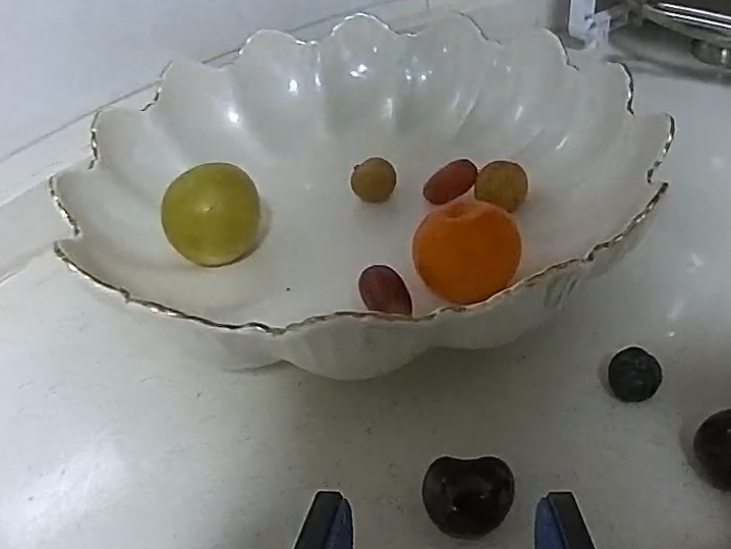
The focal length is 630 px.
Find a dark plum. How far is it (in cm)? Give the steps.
Pixel: (468, 496)
Edges: (422, 498), (514, 498)
Size in pixels = 514 - 422 = 92 px
Real size ≈ 3.0 cm
Depth = focal length * real size / size in pixels = 630 * 3.0 / 92 = 20.5 cm
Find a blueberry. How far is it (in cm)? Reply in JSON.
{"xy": [634, 374], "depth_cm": 23.6}
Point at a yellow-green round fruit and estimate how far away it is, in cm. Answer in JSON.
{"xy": [209, 216], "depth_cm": 26.4}
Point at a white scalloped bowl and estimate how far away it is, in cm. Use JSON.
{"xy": [207, 107], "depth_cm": 33.3}
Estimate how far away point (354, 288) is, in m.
0.28
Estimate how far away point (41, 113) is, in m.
0.29
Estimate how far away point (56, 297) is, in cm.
29.6
